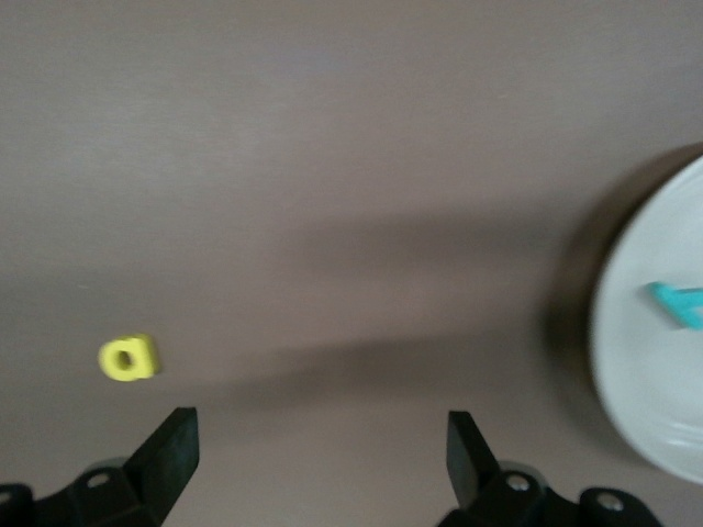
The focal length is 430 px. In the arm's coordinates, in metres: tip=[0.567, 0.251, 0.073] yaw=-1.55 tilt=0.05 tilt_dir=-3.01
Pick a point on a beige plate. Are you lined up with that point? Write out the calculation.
Beige plate: at (660, 407)
Going straight down, the gripper lands at: (333, 348)
Offset right in the picture ≈ 0.188 m
Offset up in the picture ≈ -0.038 m
Picture right, in the arm's axes = (cos(yaw), sin(yaw)) = (cos(-1.55), sin(-1.55)) = (0.021, -1.000)
Picture up, in the arm's axes = (-sin(yaw), cos(yaw)) = (1.000, 0.021)
Move = offset right × picture right + offset up × picture up = 0.188 × (0.021, -1.000) + (-0.038) × (1.000, 0.021) = (-0.034, -0.189) m
Goal = tip + move = (0.567, 0.251) + (-0.034, -0.189) = (0.533, 0.062) m
Distance to move = √((-0.034)² + (-0.189)²) = 0.192 m
Lined up (within 0.02 m)? 0.192 ≥ 0.02, so no
